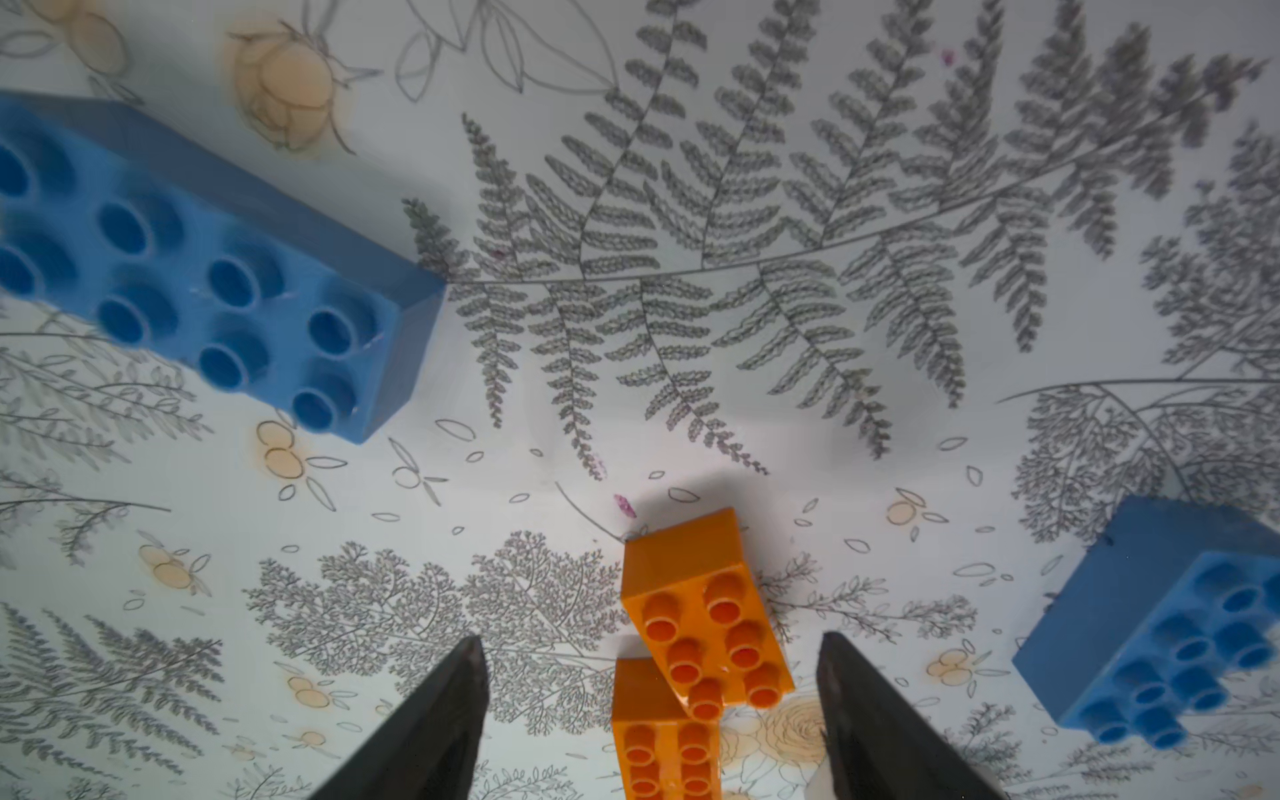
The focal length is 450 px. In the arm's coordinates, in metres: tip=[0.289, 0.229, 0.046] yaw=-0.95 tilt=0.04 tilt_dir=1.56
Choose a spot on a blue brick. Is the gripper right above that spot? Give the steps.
Blue brick: pixel (149, 237)
Going straight down, the gripper lands at: (651, 599)
Error right in the picture ~ -0.078 m
Error up in the picture ~ 0.078 m
Picture right, in the arm's axes = (cos(yaw), sin(yaw)) = (cos(-0.95), sin(-0.95)) = (0.582, -0.813)
Picture up, in the arm's axes = (-sin(yaw), cos(yaw)) = (0.813, 0.582)
Move = error right * picture right + error up * picture up = -0.078 * (0.582, -0.813) + 0.078 * (0.813, 0.582) = (0.018, 0.109) m
New position = tip + move = (0.289, 0.229) + (0.018, 0.109) = (0.307, 0.338) m
Distance to move = sqrt(0.018**2 + 0.109**2) = 0.110 m
Lined up (within 0.02 m)? 0.110 >= 0.02, so no
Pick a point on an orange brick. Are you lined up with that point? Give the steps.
Orange brick: pixel (691, 598)
Going straight down, the gripper lands at: (651, 599)
Error right in the picture ~ 0.010 m
Error up in the picture ~ 0.000 m
Picture right, in the arm's axes = (cos(yaw), sin(yaw)) = (cos(-0.95), sin(-0.95)) = (0.582, -0.813)
Picture up, in the arm's axes = (-sin(yaw), cos(yaw)) = (0.813, 0.582)
Move = error right * picture right + error up * picture up = 0.010 * (0.582, -0.813) + 0.000 * (0.813, 0.582) = (0.006, -0.008) m
New position = tip + move = (0.289, 0.229) + (0.006, -0.008) = (0.295, 0.221) m
Distance to move = sqrt(0.006**2 + (-0.008)**2) = 0.010 m
Lined up (within 0.02 m)? 0.010 < 0.02, so yes
